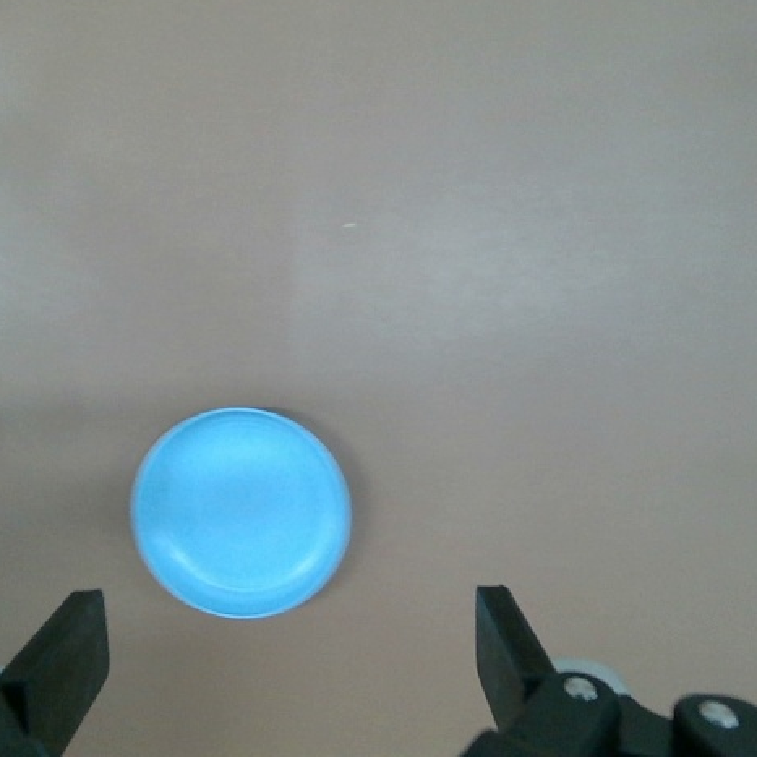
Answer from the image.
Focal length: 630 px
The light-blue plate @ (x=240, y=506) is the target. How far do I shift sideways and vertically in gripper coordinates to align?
left: 7.2 centimetres; down: 11.7 centimetres

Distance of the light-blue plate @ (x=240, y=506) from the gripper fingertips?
43.7 centimetres

